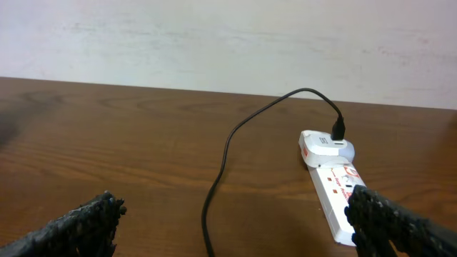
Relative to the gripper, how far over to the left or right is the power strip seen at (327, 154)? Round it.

Maybe 0.14 m right.

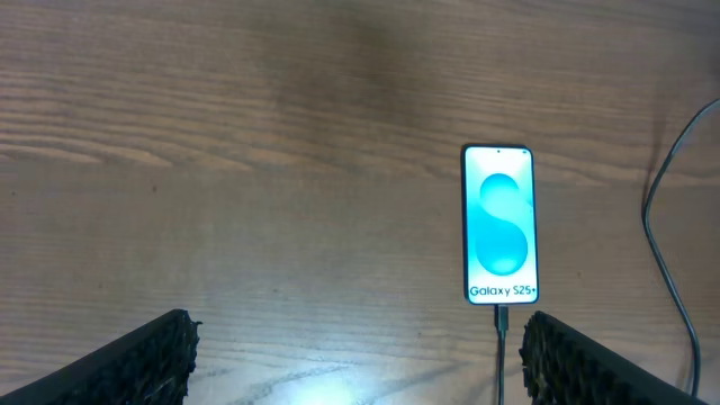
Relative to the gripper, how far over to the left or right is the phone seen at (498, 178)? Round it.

Maybe 0.14 m right.

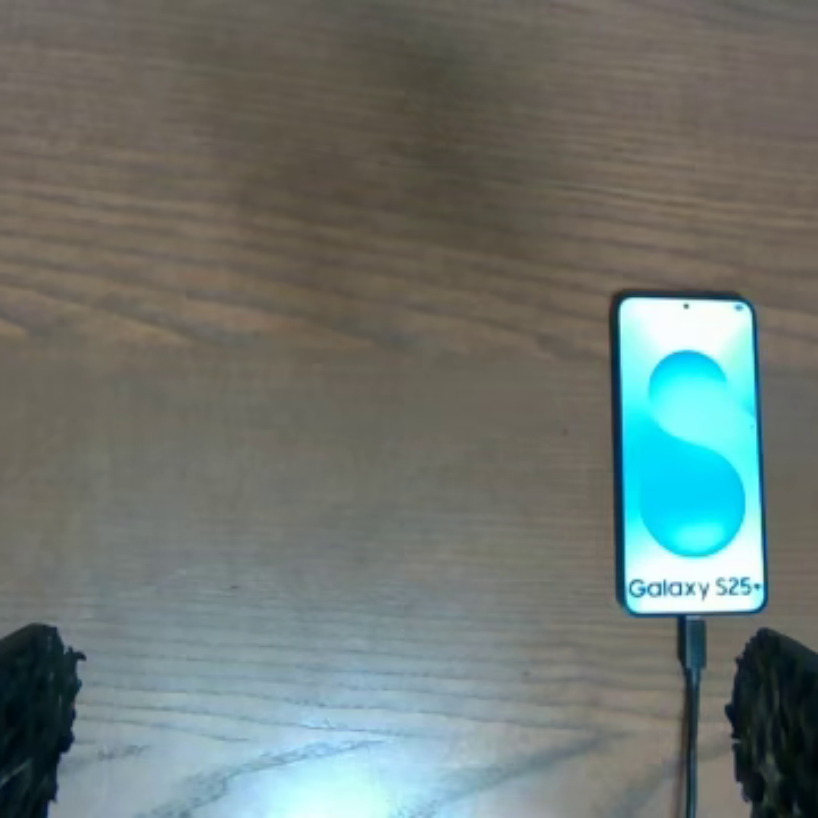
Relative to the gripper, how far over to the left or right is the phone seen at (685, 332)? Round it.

Maybe 0.14 m right.

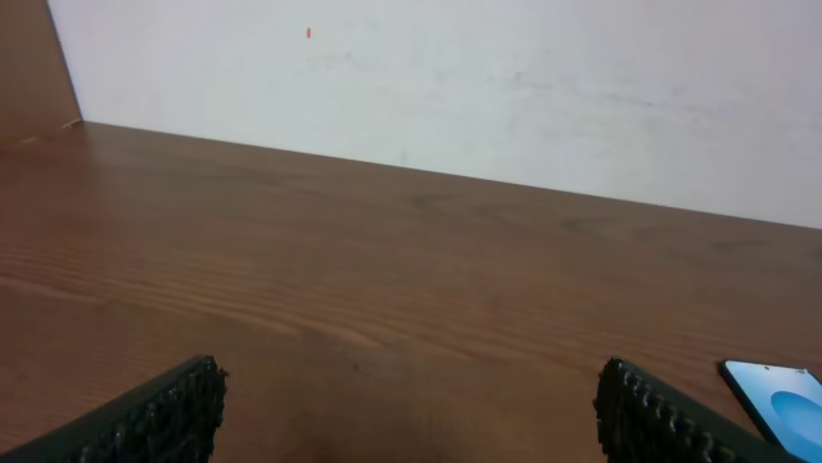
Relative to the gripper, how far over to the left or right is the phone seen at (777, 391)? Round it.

Maybe 0.28 m right.

